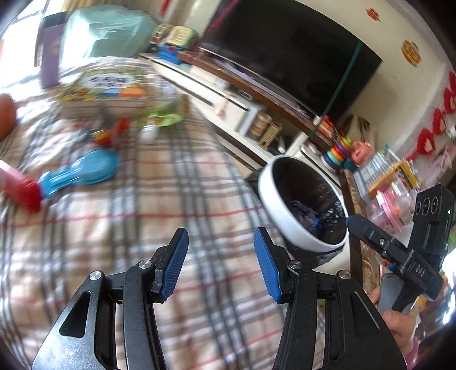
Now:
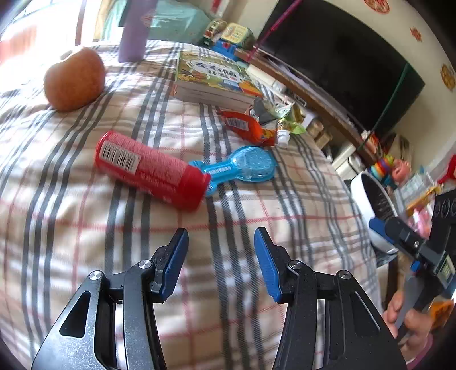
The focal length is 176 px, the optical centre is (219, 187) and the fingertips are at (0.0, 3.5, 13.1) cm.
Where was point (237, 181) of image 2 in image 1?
[75, 185]
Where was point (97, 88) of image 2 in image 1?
[9, 124]
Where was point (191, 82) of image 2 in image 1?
[71, 101]
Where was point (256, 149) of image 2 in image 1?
[97, 152]
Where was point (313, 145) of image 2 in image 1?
[199, 134]
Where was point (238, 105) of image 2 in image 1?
[122, 111]
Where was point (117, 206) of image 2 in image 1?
[3, 210]
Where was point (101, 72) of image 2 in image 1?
[12, 109]
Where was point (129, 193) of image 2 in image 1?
[9, 201]
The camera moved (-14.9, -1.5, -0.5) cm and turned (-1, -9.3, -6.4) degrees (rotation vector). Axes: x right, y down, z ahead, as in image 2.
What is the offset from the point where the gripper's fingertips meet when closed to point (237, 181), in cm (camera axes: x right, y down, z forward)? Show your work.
Match in image 1: (75, 185)
Lens distortion: too large to triangulate
Depth by eye ≈ 17.2 cm
Right of the camera = (x - centre x) · depth / focal length = (237 - 219) · 17.2 / 176 = 1.8 cm
Down from the camera = (y - centre y) · depth / focal length = (181 - 187) · 17.2 / 176 = -0.6 cm
Offset = (right, down, depth) - fingertips = (1.8, -0.6, 17.2) - (0.0, 3.5, 13.1) = (1.8, -4.1, 4.1) cm
Would the fingertips close on that exact spot? no
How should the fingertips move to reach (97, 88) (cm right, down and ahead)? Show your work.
Match in image 1: (9, 124)
Lens distortion: too large to triangulate
Depth by eye ≈ 16.0 cm
Right of the camera ≈ -15.7 cm
Down from the camera ≈ -12.7 cm
Offset = (right, down, depth) - fingertips = (-15.7, -12.7, 16.0) - (0.0, 3.5, 13.1) = (-15.7, -16.2, 2.9) cm
Would the fingertips close on that exact spot? no
